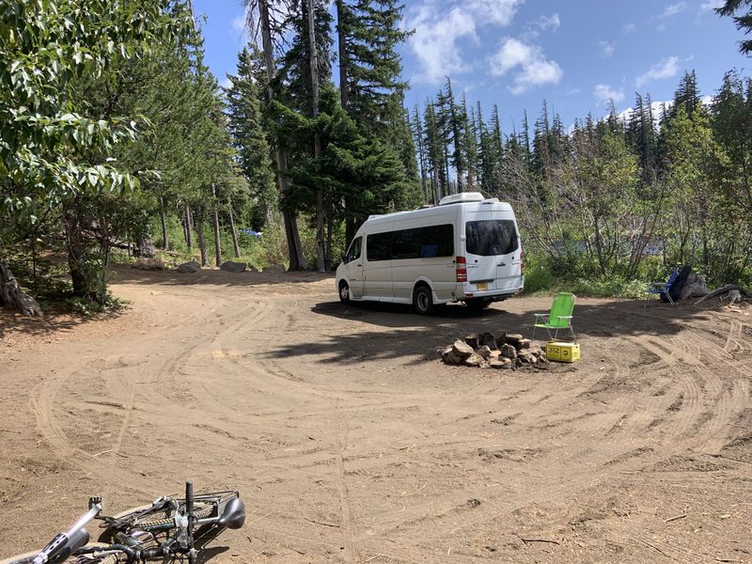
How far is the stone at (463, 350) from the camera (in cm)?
740.6
